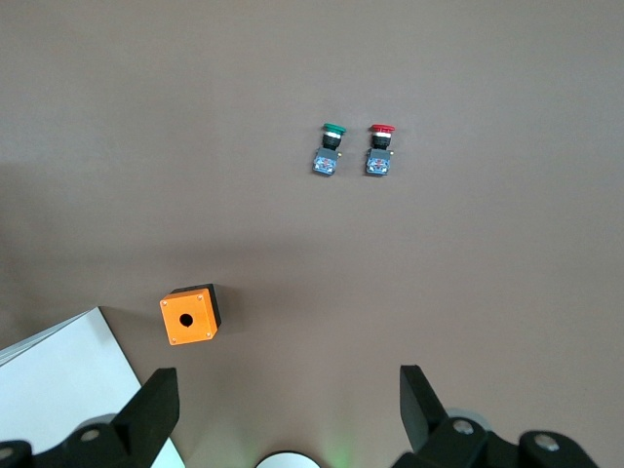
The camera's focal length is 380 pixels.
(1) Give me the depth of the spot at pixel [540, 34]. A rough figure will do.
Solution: 24 inches.
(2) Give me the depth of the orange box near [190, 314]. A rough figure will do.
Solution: 24 inches.
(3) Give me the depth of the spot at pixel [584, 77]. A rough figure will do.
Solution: 24 inches.
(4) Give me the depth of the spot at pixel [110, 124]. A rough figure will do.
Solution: 25 inches.
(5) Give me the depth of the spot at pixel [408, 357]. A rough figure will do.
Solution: 27 inches.
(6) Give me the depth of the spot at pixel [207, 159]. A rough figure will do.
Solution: 25 inches.
